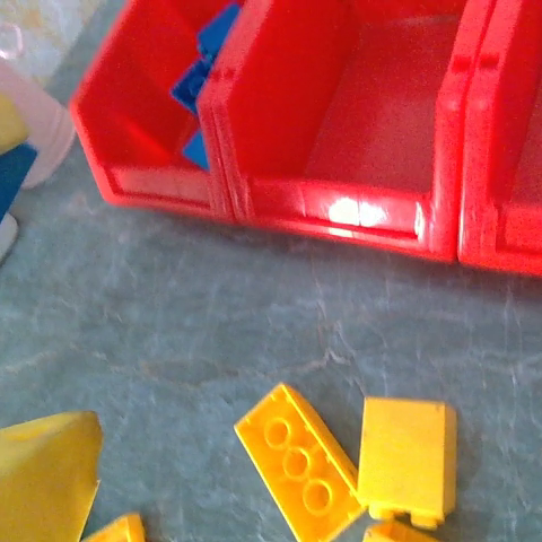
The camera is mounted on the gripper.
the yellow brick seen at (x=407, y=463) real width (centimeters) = 3.7
